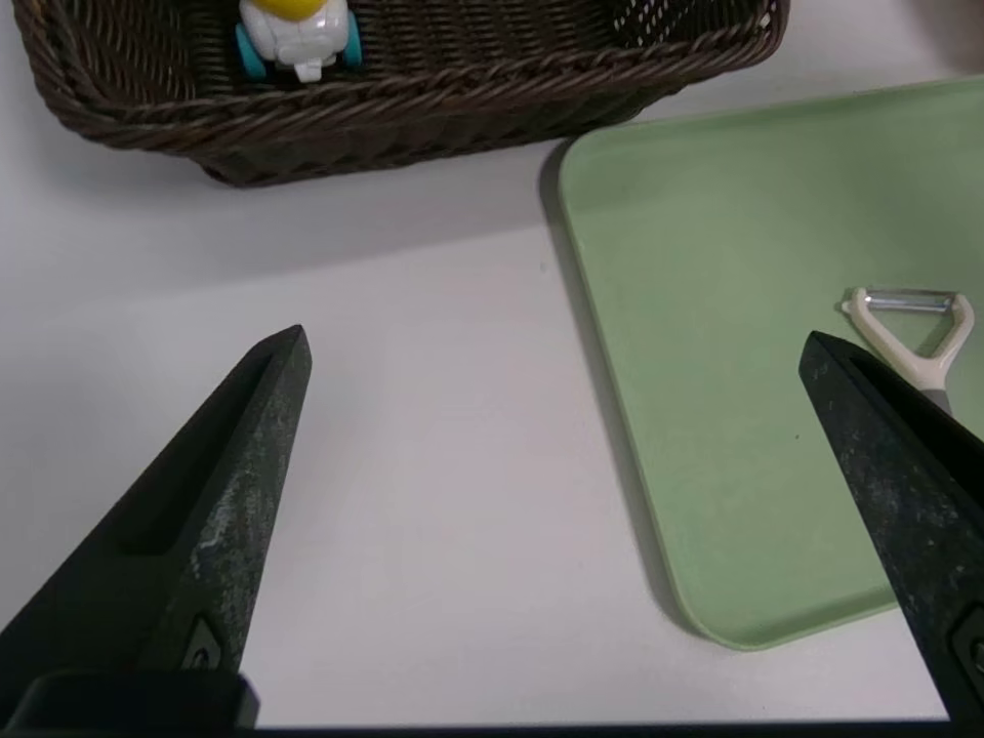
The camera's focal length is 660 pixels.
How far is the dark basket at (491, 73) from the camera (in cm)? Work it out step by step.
True span ≈ 26.4 cm
Edge pixels: (40, 92), (673, 92)
Span in pixels = 673 − 40 = 633 px
Depth = focal length × true span ÷ span in pixels = 660 × 26.4 ÷ 633 = 27.5 cm
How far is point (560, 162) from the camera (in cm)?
36.3
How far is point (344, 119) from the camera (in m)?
0.242
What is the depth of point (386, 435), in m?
0.313
